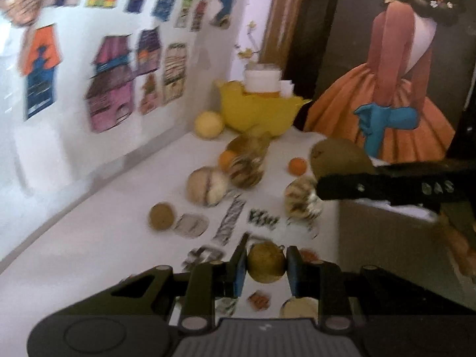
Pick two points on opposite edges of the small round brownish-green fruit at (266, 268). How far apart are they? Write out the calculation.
True size ≈ 2.4 cm
Edge pixels: (266, 241), (266, 283)
Size in the image = 283 - 241 = 42 px
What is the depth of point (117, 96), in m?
0.236
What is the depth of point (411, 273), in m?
0.255
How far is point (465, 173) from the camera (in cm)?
10.8
